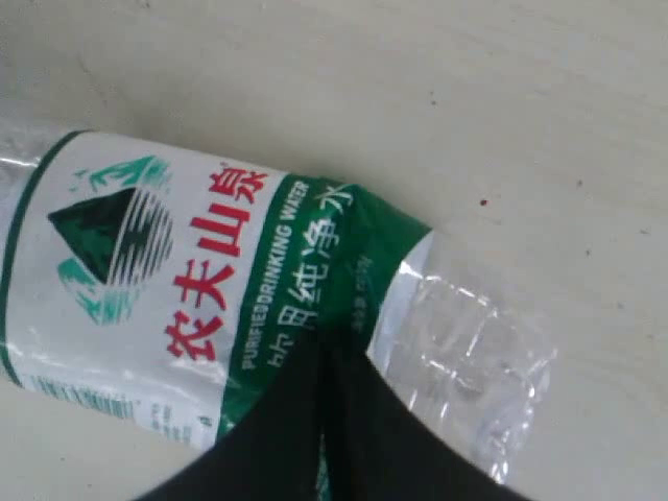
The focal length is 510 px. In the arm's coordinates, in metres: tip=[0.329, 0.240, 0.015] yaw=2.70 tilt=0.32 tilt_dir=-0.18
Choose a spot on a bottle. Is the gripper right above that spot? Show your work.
Bottle: pixel (174, 266)
Going straight down, the gripper lands at: (355, 312)
Gap right in the picture ≈ -0.037 m
Gap up in the picture ≈ 0.020 m
Picture right, in the arm's axes = (cos(yaw), sin(yaw)) = (cos(2.70), sin(2.70)) = (-0.904, 0.427)
Picture up, in the arm's axes = (-sin(yaw), cos(yaw)) = (-0.427, -0.904)
Move = gap right × picture right + gap up × picture up = -0.037 × (-0.904, 0.427) + 0.020 × (-0.427, -0.904) = (0.025, -0.034) m
Goal = tip + move = (0.329, 0.240) + (0.025, -0.034) = (0.354, 0.206) m
Length of the move = √(0.025² + (-0.034)²) = 0.042 m
Lined up (within 0.02 m)? 0.042 ≥ 0.02, so no
